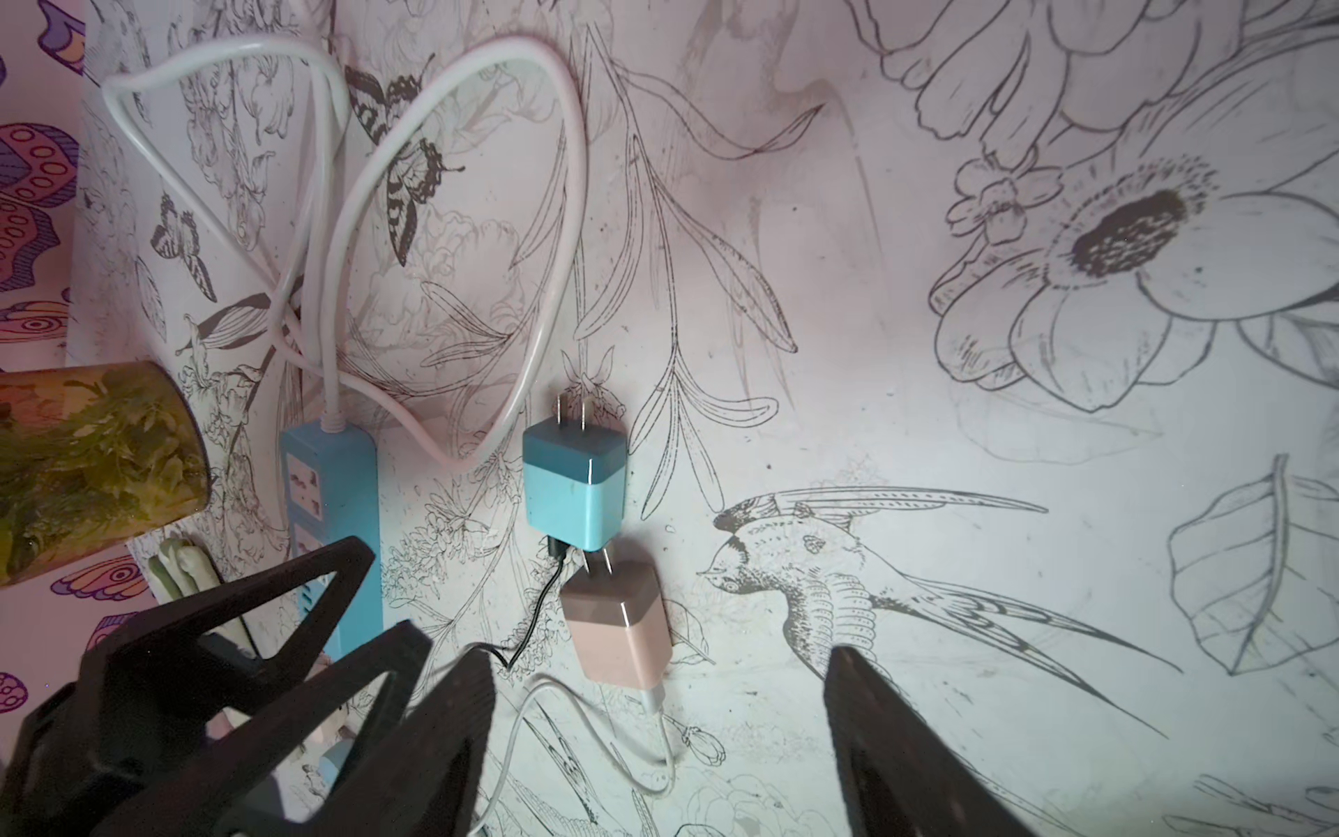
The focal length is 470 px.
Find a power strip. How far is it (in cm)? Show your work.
Position in the image: (335, 508)
Endpoints: (291, 541), (379, 532)
Size in pixels = sqrt((379 - 291)^2 + (541 - 532)^2) = 88 px
True size: about 5.8 cm
Distance = focal length * true size / size in pixels = 470 * 5.8 / 88 = 31.0 cm
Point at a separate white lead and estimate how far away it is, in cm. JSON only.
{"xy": [664, 738], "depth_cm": 24.3}
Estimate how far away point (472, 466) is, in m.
0.257
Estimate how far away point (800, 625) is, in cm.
19.2
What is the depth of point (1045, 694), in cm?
15.6
